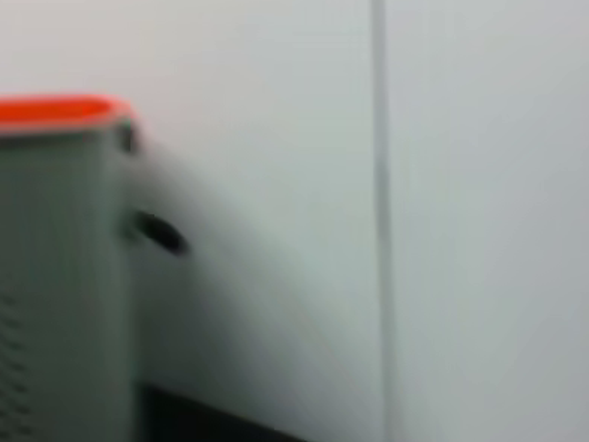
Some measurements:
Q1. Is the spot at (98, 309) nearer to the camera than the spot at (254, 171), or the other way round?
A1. The spot at (98, 309)

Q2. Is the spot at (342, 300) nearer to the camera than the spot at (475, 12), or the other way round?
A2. The spot at (475, 12)

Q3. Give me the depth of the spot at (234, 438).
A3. 57.8 centimeters

